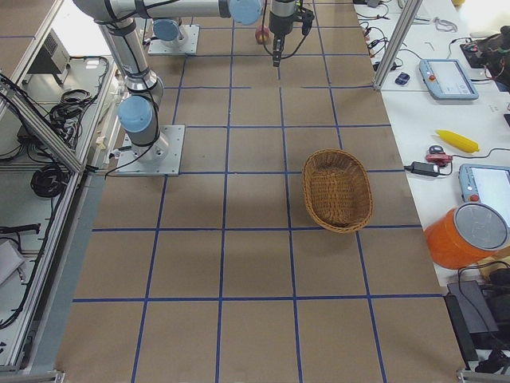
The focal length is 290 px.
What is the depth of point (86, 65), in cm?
251.4
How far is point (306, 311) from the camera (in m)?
0.928
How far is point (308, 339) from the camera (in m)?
0.888
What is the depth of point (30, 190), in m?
1.874
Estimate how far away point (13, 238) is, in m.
1.735
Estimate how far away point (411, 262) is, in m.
1.001
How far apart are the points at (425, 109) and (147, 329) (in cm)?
153.8
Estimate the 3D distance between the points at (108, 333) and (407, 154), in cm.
135.0
